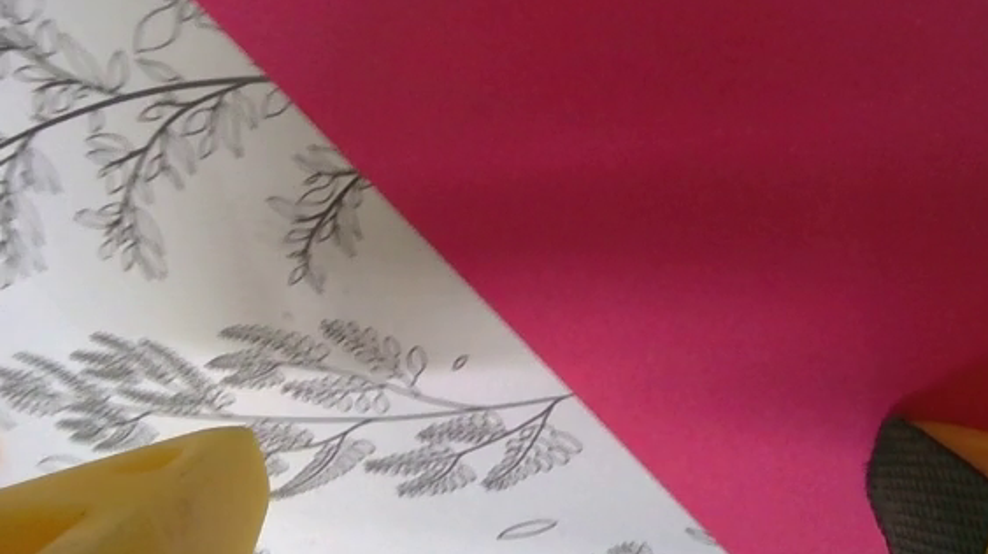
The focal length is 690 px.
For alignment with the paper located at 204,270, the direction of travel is left.
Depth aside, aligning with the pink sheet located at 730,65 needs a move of 1.7 centimeters to the right and 5.2 centimeters up.
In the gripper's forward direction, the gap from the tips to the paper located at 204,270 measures 1.9 centimeters.
